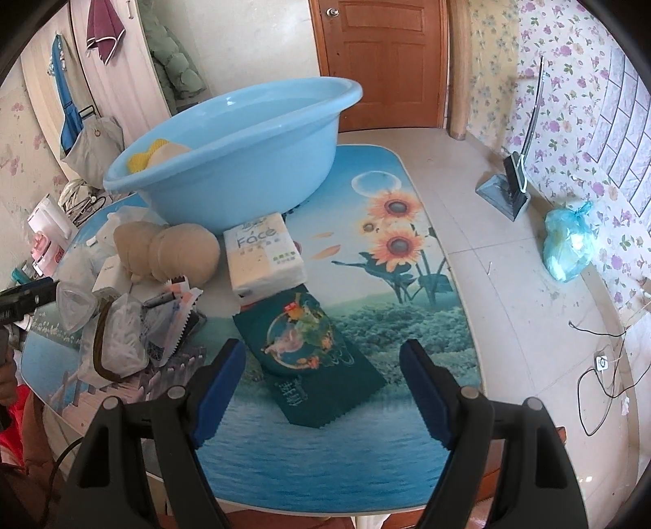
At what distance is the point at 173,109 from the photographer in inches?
34.58

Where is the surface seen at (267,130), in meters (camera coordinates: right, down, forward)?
(-0.028, -0.073, 0.109)

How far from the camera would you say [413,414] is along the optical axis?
0.105 m

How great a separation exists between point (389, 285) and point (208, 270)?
0.382ft

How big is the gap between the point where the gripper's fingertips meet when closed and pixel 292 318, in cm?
2.4

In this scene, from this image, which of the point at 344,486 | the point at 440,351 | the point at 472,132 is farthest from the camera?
the point at 472,132

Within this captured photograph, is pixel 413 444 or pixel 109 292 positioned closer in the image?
pixel 413 444

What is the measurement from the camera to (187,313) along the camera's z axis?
12.0cm

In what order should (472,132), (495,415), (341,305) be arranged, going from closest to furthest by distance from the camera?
(495,415)
(341,305)
(472,132)

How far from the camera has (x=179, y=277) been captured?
0.131 m

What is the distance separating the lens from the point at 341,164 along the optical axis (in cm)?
25.2

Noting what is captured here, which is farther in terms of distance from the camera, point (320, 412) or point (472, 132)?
point (472, 132)

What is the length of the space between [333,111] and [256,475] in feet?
0.669

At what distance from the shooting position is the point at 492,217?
0.902 metres

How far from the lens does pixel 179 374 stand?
0.428 feet

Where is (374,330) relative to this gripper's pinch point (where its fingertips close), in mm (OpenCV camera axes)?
(28, -6, 8)

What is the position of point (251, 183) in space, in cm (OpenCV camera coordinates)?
(-4.7, -6.0, 15.2)

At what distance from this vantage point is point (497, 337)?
622 mm

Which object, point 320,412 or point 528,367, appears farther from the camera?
point 528,367

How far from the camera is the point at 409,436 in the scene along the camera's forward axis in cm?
9.9

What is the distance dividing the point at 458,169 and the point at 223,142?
138.5 cm

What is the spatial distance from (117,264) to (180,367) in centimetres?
12.0

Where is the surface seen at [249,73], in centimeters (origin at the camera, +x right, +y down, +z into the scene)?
(-42.8, -118.6, 106.5)

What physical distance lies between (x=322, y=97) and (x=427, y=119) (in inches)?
66.21

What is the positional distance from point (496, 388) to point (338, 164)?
716 mm

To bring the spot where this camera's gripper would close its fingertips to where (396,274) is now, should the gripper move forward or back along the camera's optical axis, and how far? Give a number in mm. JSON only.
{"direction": "forward", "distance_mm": 29}

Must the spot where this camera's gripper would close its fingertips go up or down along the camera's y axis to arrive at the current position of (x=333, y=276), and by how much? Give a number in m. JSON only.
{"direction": "up", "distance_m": 0.036}
